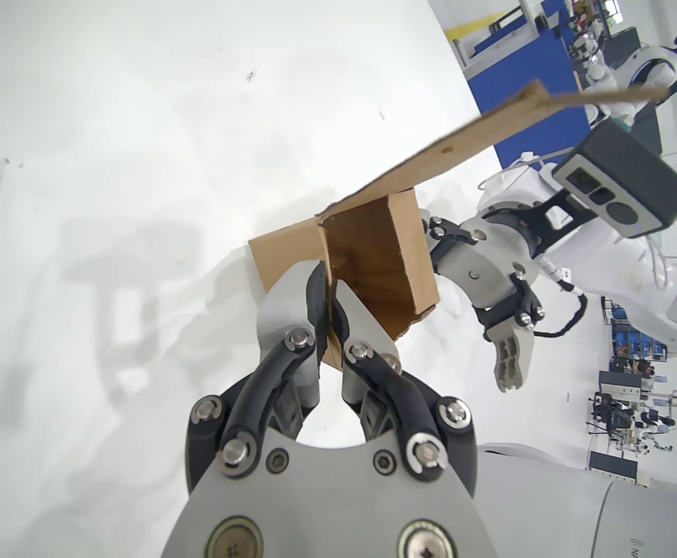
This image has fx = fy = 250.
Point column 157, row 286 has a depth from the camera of 15.3cm.
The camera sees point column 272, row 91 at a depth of 20.7cm.
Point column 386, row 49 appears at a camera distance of 30.4cm.
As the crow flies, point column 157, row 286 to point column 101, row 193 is 6.1cm.
